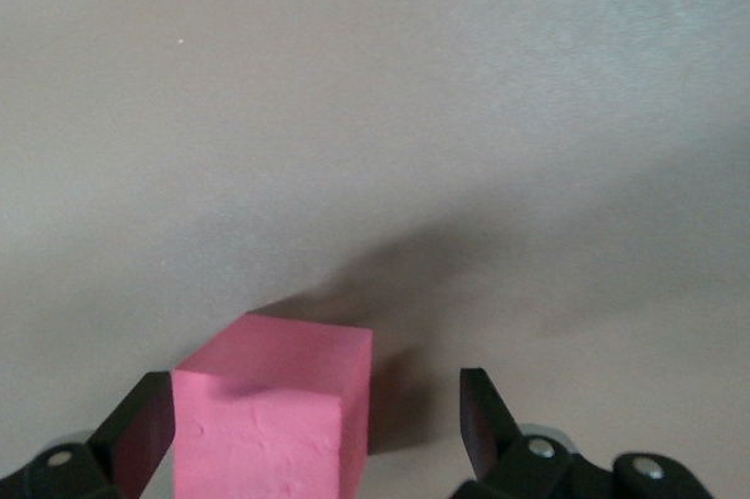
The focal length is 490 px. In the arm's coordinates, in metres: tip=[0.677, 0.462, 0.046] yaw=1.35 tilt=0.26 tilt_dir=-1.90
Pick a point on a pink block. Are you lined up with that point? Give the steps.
Pink block: at (273, 395)
Going straight down, the gripper lands at: (318, 376)
Error right in the image ≈ -0.011 m
Error up in the image ≈ -0.001 m
Image right, in the arm's axes = (cos(yaw), sin(yaw)) = (cos(1.35), sin(1.35)) = (0.219, 0.976)
Image up, in the arm's axes = (-sin(yaw), cos(yaw)) = (-0.976, 0.219)
Move = error right * image right + error up * image up = -0.011 * (0.219, 0.976) + (-0.001) * (-0.976, 0.219) = (-0.001, -0.011) m
New position = tip + move = (0.677, 0.462) + (-0.001, -0.011) = (0.676, 0.451) m
Length of the move = sqrt((-0.001)^2 + (-0.011)^2) = 0.011 m
Lined up (within 0.02 m)? 0.011 < 0.02, so yes
